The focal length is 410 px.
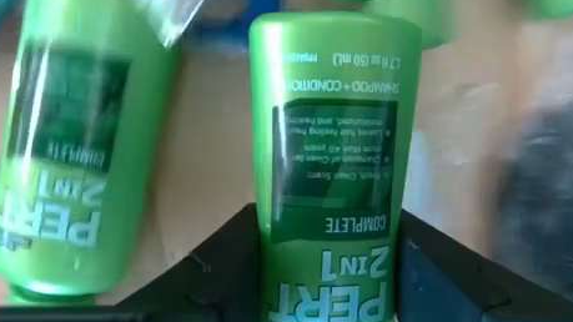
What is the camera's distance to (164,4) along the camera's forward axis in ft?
0.29

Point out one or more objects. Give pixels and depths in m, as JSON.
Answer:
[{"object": "small green bottle", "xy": [332, 157], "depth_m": 0.075}]

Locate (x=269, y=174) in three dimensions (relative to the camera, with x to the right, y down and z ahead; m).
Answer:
(-0.003, 0.003, 0.079)

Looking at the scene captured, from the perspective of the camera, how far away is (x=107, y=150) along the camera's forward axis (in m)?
0.09

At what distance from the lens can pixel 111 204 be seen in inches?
3.80

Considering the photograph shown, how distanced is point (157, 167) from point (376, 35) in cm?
7.3

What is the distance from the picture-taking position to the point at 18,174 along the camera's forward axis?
89mm

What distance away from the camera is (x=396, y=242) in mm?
87

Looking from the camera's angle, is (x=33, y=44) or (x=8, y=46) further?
(x=8, y=46)

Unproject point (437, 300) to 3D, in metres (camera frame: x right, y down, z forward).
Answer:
(0.027, 0.025, 0.071)

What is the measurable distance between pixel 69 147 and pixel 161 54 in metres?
0.03

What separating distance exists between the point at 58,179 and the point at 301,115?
0.188ft

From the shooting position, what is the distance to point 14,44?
10.9 centimetres

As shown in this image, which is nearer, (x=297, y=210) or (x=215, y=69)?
(x=297, y=210)

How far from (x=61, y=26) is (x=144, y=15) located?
0.02 meters

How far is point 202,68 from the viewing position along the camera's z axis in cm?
11.2

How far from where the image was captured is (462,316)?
0.06 meters
